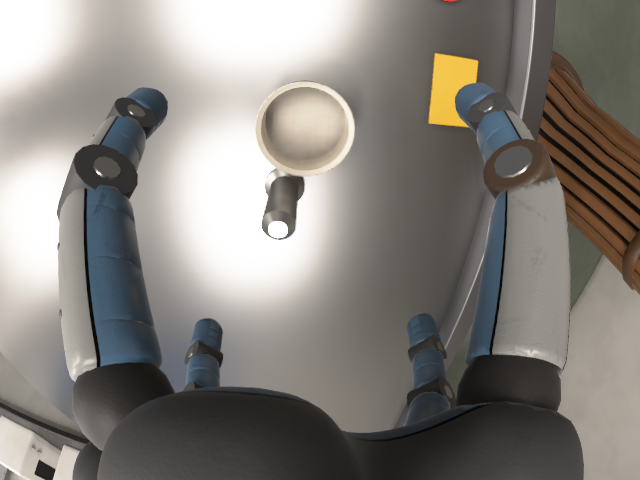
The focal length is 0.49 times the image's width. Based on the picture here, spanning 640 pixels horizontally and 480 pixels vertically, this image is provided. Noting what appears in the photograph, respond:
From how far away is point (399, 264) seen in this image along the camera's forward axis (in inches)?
18.95

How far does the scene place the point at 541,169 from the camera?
66mm

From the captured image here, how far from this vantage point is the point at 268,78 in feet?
1.048

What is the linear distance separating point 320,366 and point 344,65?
57.6cm

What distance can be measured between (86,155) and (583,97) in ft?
4.073

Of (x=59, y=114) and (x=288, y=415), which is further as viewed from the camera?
(x=59, y=114)

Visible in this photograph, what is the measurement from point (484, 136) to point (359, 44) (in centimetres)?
27.5

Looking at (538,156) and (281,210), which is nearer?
(538,156)

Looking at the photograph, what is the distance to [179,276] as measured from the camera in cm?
48.3

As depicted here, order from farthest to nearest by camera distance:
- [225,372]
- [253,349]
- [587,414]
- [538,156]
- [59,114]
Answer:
[587,414], [225,372], [253,349], [59,114], [538,156]

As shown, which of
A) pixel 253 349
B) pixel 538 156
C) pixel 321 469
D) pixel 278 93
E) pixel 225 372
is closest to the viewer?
pixel 321 469

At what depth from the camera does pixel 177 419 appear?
2.8 cm

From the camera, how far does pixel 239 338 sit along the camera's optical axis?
0.578m

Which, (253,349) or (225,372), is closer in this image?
(253,349)

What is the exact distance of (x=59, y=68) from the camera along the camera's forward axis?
0.896ft

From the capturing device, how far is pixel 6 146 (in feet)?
1.046

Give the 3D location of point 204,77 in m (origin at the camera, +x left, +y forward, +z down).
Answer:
(0.135, 0.313, -0.190)

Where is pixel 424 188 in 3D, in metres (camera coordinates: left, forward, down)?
(-0.143, 0.406, -0.071)

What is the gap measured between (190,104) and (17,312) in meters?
0.811

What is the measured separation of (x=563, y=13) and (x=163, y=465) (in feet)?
5.821

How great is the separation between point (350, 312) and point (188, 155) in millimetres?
370

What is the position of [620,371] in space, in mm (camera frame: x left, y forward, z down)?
(-2206, 1369, 966)

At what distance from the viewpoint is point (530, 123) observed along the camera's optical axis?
1.016 feet
